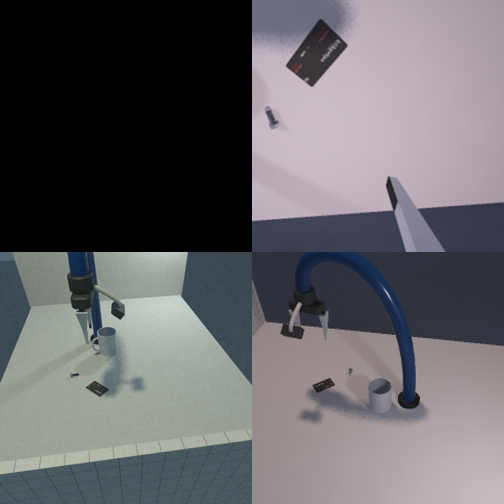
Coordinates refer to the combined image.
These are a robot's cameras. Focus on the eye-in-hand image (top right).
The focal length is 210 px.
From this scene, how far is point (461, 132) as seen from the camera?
468 mm

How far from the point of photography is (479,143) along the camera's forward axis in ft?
1.620

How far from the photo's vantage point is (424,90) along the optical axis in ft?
1.304

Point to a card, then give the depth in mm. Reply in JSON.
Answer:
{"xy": [316, 53], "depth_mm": 320}

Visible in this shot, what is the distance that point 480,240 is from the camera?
6.949 ft

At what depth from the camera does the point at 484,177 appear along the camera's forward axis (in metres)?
0.562

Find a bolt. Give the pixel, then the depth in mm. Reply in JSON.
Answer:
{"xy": [271, 119], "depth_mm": 347}

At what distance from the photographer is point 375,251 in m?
1.984

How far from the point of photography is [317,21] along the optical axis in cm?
30.0
